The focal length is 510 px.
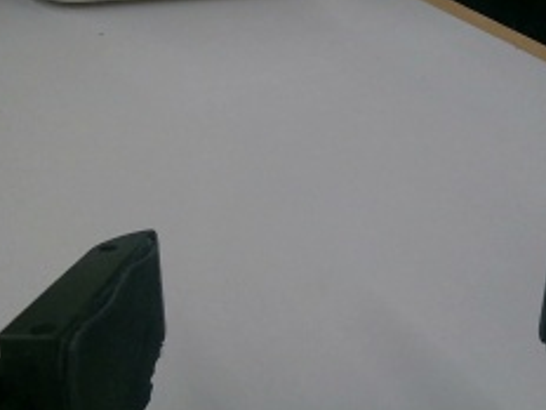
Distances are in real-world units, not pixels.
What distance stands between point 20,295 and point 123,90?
0.14 metres

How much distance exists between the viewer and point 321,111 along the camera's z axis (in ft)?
0.96

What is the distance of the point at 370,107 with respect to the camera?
0.30 meters

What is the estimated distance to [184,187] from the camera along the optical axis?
0.743ft

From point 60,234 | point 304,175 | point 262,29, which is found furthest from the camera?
point 262,29

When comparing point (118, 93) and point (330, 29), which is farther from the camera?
point (330, 29)

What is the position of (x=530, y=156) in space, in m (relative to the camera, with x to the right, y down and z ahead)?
(0.148, -0.028, 0.284)

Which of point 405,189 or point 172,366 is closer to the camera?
point 172,366

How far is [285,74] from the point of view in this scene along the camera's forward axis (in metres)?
0.32

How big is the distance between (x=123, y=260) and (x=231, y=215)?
0.13m

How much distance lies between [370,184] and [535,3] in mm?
1408

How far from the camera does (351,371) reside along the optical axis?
0.17 m

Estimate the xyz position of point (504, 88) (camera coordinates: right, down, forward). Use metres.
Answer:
(0.162, -0.082, 0.350)

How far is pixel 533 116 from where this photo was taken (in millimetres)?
324

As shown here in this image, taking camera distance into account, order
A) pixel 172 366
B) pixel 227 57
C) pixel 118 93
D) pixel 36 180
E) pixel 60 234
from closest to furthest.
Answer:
pixel 172 366 → pixel 60 234 → pixel 36 180 → pixel 118 93 → pixel 227 57

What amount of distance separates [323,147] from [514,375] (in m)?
0.14

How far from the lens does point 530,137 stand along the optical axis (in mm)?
302

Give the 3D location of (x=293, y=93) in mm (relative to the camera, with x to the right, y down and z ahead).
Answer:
(12, -65, 303)

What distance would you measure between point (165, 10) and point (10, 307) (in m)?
0.26

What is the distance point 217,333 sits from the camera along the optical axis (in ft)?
0.56

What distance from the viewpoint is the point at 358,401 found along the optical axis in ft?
0.51

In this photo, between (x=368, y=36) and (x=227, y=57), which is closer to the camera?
(x=227, y=57)

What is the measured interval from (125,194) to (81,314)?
0.15 m
